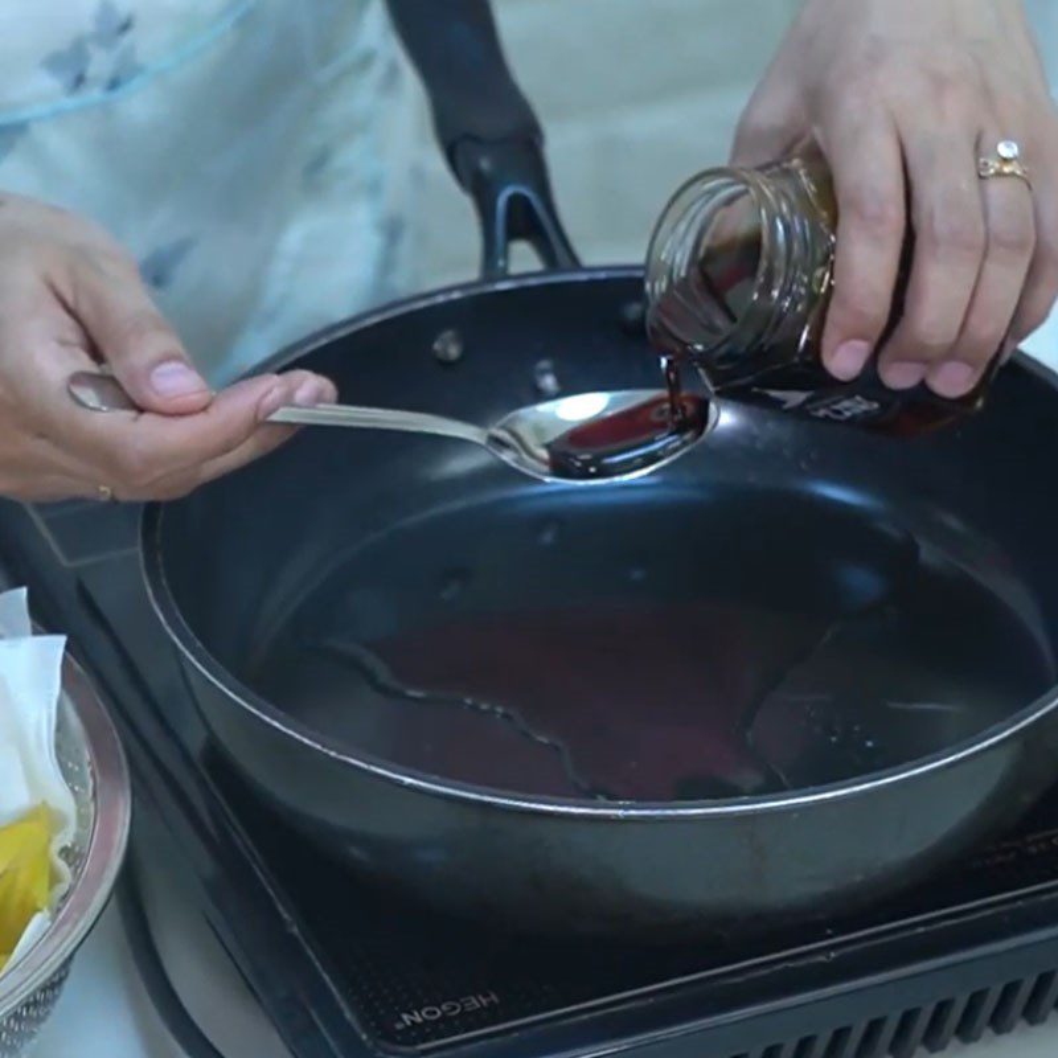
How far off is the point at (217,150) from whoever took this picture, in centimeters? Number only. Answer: 101.2
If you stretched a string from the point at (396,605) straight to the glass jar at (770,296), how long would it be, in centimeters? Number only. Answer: 14.7
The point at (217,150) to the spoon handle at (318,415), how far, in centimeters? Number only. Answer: 24.1
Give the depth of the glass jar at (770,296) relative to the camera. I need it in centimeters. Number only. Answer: 83.9
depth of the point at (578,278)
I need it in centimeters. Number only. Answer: 95.5
